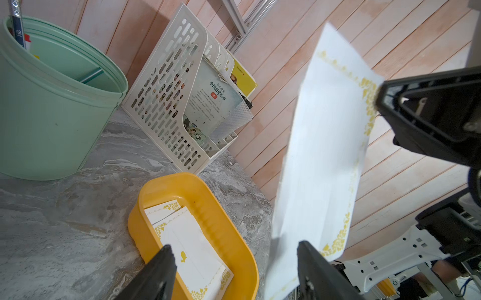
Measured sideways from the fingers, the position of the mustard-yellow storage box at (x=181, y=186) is 4.5 in left.
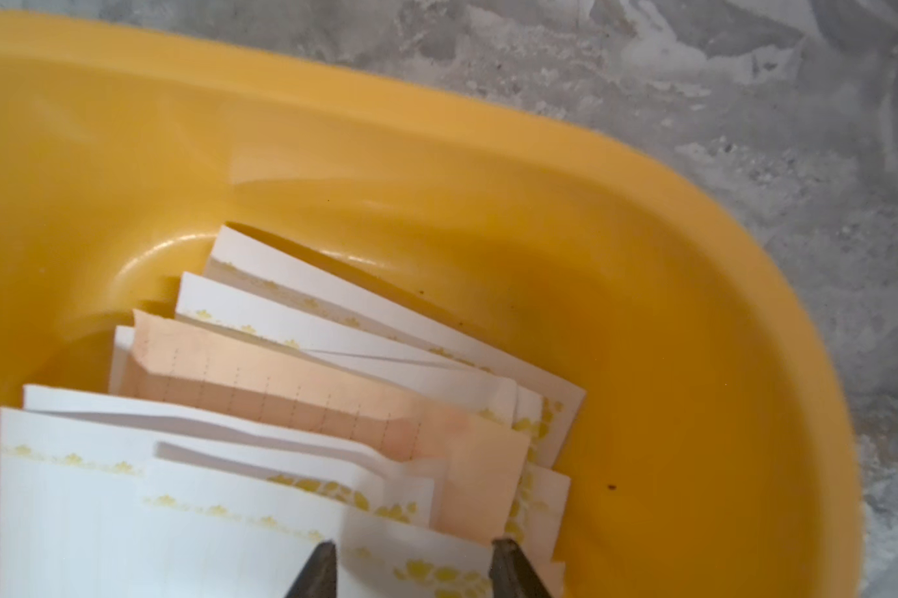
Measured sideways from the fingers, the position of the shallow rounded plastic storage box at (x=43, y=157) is 2.7 in left.
